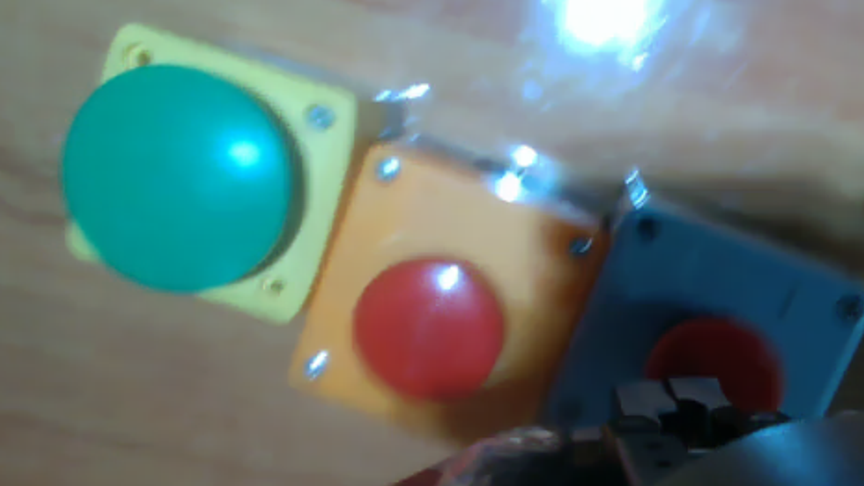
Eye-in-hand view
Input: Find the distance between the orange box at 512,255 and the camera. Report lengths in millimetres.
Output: About 239 mm.
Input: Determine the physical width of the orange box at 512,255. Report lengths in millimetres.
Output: About 73 mm.
